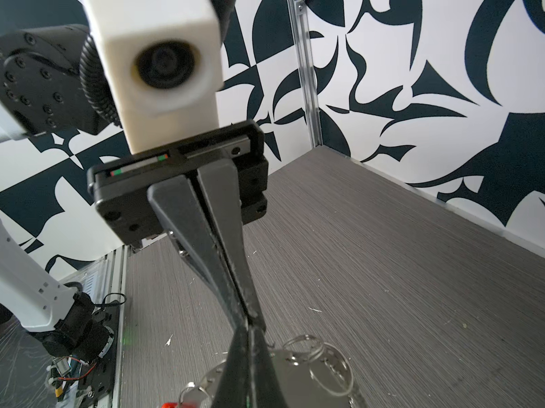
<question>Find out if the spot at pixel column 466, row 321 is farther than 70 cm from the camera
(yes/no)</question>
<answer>no</answer>
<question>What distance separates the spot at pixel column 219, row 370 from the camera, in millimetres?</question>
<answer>378 mm</answer>
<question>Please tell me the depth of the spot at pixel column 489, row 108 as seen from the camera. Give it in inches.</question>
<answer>15.9 in</answer>
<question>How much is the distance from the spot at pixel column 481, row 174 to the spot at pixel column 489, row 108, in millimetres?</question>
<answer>112 mm</answer>
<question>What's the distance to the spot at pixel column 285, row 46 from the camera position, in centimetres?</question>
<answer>67.7 cm</answer>
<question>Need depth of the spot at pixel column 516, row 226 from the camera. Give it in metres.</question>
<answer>0.444 m</answer>
